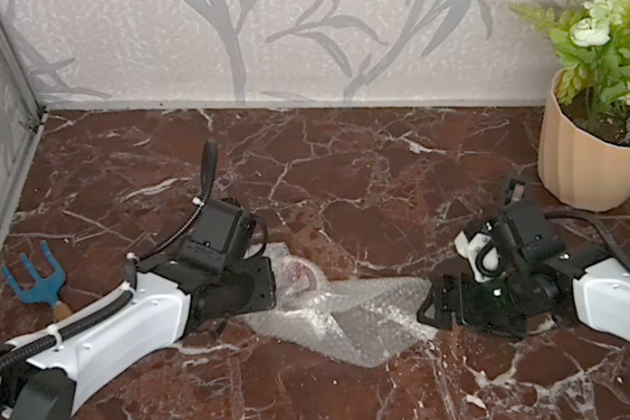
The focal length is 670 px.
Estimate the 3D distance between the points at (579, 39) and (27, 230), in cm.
88.5
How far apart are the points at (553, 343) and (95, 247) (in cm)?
69.8
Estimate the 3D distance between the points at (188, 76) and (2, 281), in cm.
46.5
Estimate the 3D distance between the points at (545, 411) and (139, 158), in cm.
75.1
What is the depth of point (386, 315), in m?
0.962
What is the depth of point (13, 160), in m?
1.211
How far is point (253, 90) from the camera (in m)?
1.251
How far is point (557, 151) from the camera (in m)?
1.014
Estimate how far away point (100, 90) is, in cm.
124.2
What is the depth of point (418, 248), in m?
1.039
